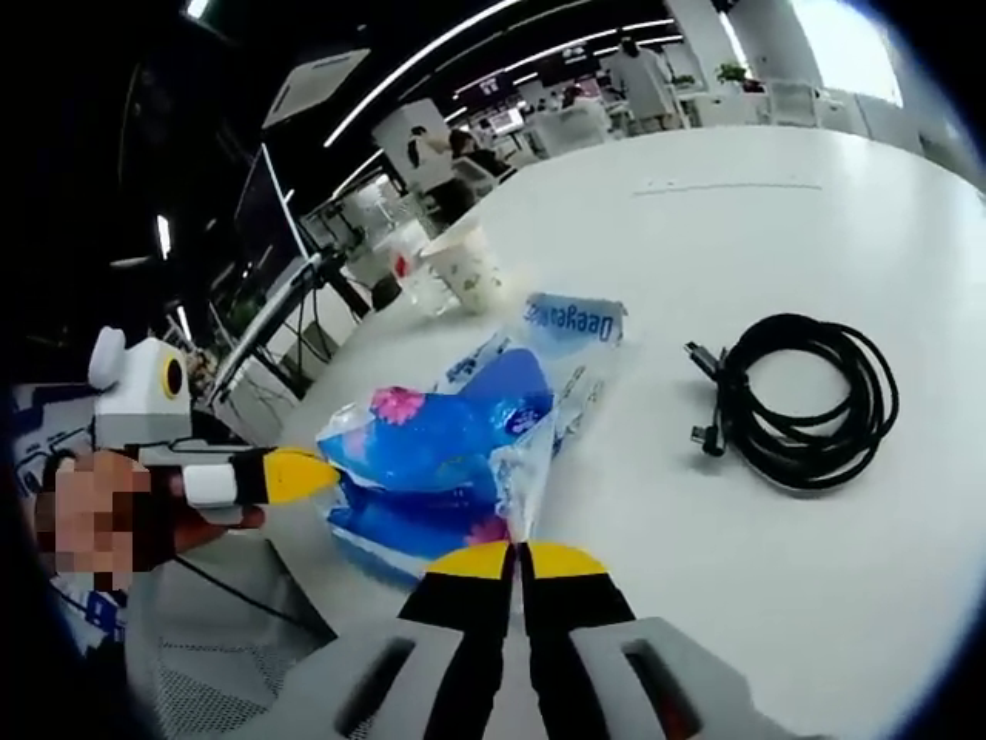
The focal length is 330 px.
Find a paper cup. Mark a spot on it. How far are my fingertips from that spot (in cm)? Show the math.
Where the fingertips would meet: pixel (535, 518), depth ≈ 12.8 cm
Paper cup: pixel (459, 258), depth ≈ 28.0 cm
Forward = object depth − fingertip depth = 28.0 − 12.8 = 15.2 cm
Right of the fingertips ≈ -5.6 cm
Down from the fingertips ≈ -17.3 cm
Total distance = √(forward² + right² + down²) = √(15.2² + (-5.6)² + (-17.3)²) = 23.7 cm
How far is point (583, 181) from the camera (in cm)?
52.9
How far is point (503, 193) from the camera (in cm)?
74.3
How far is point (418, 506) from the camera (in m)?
0.158
